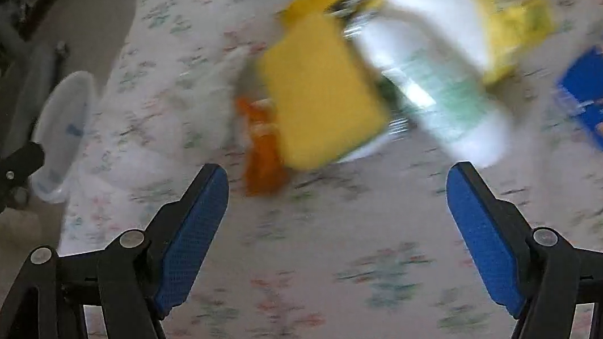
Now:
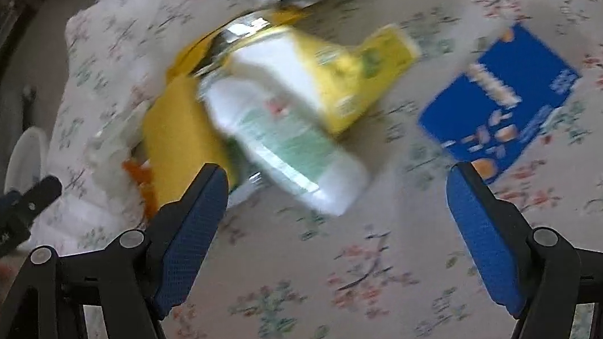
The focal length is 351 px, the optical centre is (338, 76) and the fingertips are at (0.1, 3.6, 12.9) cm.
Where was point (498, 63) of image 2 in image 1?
out of view
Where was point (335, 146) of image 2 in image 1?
[490, 96]
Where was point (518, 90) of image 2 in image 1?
out of view
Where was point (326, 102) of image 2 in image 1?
[493, 49]
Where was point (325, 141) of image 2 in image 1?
[482, 89]
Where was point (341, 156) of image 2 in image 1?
[496, 105]
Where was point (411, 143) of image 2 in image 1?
[545, 105]
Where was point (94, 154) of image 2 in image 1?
[184, 92]
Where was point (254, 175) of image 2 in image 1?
[398, 122]
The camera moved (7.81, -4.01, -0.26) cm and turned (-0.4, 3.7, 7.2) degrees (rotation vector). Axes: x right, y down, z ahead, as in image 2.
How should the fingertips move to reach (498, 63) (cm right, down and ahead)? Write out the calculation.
Match in image 1: out of view, so can't triangulate
Depth: about 19.5 cm
Right of the camera: about 9.6 cm
Down from the camera: about -0.8 cm
Offset = (right, down, depth) - fingertips = (9.6, -0.8, 19.5) - (0.1, 3.6, 12.9) = (9.5, -4.4, 6.6) cm
Between the fingers? no
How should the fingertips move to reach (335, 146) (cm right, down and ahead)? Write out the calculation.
Match in image 1: (490, 96)
Lens distortion: too large to triangulate
Depth: about 19.9 cm
Right of the camera = (x - centre x) * depth / focal length = (335 - 338) * 19.9 / 351 = -0.2 cm
Down from the camera = (y - centre y) * depth / focal length = (146 - 76) * 19.9 / 351 = 4.0 cm
Offset = (right, down, depth) - fingertips = (-0.2, 4.0, 19.9) - (0.1, 3.6, 12.9) = (-0.3, 0.4, 7.0) cm
Between the fingers? no
